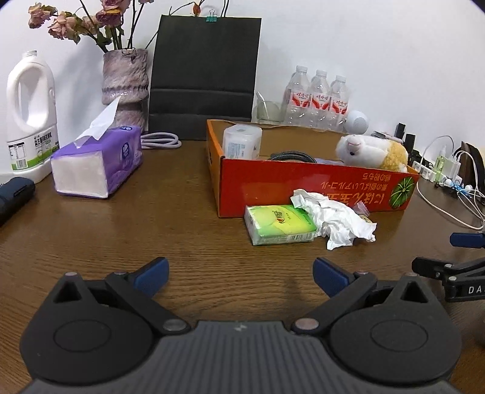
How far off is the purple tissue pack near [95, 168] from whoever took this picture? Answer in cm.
23.8 centimeters
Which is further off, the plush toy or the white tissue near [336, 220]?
the plush toy
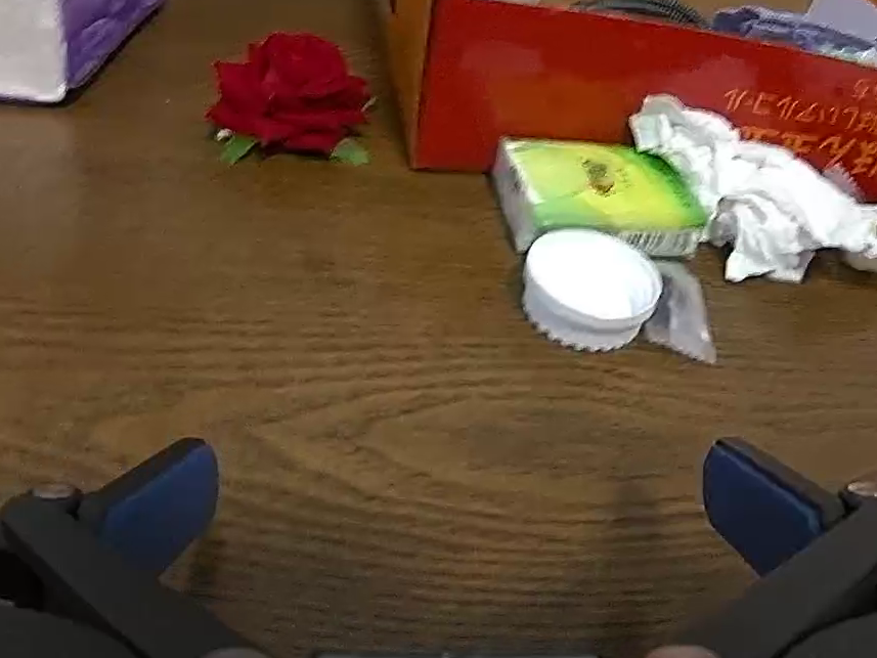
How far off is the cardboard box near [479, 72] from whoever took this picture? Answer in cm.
26.0 centimeters
